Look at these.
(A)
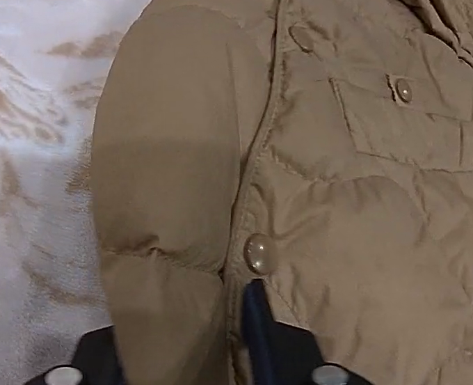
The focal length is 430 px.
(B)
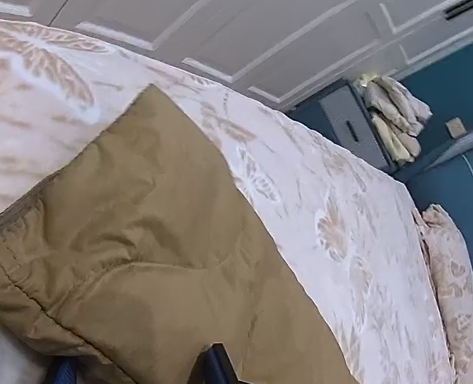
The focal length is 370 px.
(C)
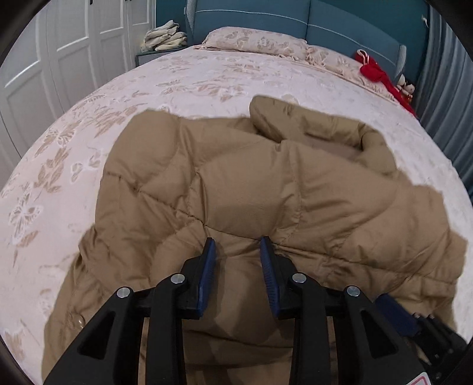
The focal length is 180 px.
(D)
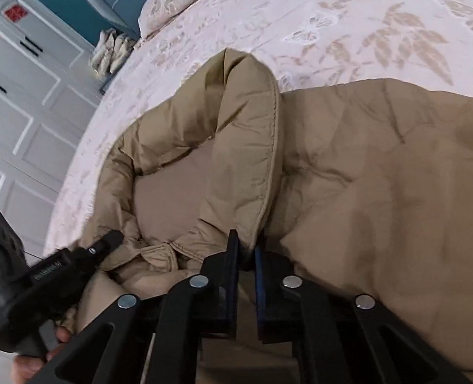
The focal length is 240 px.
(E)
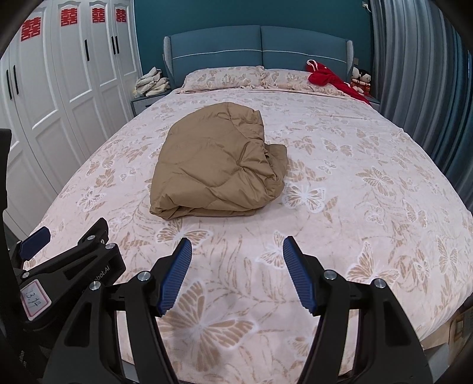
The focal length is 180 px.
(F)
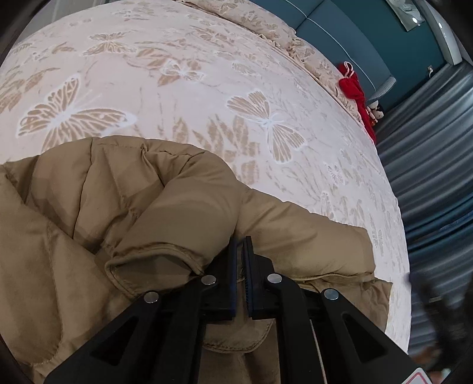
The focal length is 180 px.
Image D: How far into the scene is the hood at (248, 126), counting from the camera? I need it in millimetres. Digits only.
129
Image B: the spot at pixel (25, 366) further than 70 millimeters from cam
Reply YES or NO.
YES.
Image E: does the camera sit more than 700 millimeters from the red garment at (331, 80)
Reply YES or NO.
YES.
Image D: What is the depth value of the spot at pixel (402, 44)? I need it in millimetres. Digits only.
132
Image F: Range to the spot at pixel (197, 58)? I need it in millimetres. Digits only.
248
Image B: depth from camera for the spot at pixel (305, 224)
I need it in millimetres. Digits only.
317
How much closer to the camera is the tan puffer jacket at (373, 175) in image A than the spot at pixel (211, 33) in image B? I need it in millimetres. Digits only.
914
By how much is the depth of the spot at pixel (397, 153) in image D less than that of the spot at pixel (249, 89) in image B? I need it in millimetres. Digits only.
1417
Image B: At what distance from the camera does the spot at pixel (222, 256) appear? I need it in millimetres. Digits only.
154
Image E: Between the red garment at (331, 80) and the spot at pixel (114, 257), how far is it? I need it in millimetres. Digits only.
1701
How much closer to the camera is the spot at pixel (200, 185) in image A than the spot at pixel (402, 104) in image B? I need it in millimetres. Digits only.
1464
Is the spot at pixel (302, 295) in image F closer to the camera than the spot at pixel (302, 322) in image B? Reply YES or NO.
YES.
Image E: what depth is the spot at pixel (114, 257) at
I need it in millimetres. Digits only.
91
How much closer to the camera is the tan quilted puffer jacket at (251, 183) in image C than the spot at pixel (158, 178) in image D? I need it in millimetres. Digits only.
102
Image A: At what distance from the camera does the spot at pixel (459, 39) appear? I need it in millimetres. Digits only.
266
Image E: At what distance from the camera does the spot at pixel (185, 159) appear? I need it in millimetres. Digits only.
341
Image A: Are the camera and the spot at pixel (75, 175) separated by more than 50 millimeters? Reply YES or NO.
YES.
